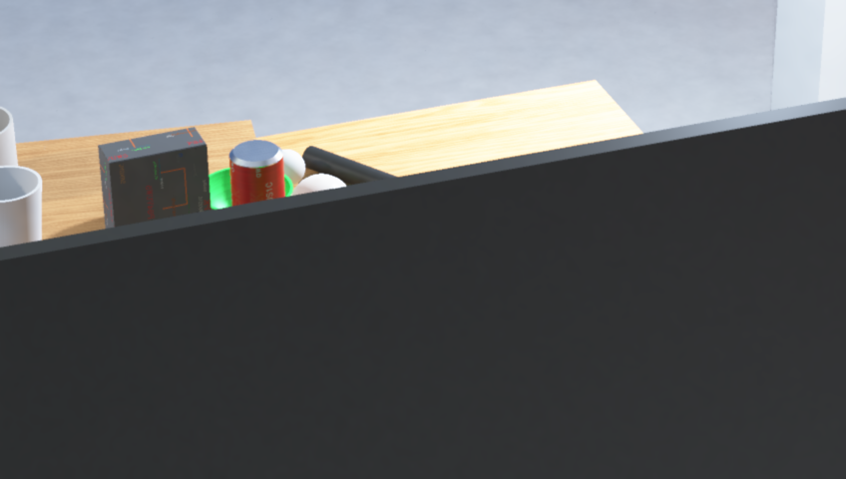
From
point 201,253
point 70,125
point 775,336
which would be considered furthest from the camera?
point 70,125

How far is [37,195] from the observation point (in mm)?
2427

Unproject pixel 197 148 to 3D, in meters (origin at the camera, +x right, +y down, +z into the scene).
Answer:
(-0.211, -0.085, 2.334)

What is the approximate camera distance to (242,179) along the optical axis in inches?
95.82

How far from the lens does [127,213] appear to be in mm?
2339

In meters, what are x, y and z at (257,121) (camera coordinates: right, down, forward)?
(-0.291, -0.208, 4.401)

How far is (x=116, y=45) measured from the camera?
4674 mm

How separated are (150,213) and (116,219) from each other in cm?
3.3

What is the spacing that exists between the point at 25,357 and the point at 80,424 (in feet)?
0.270

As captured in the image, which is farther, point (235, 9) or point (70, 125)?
point (235, 9)

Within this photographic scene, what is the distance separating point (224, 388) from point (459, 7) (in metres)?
2.811

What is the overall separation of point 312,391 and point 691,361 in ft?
1.151

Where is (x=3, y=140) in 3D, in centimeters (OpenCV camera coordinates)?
(-43.7, -10.3, 260.2)

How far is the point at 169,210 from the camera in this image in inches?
92.71

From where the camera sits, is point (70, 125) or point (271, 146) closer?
point (271, 146)

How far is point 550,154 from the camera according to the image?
6.771ft

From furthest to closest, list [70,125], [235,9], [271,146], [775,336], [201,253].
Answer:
[235,9] → [70,125] → [271,146] → [775,336] → [201,253]

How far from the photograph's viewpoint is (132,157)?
2.316m

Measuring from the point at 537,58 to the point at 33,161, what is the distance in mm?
2006

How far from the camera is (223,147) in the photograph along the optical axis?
8.976ft

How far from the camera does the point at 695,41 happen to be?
4.653 metres

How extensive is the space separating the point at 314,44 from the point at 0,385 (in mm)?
2730

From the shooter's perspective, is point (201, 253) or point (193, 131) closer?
point (201, 253)
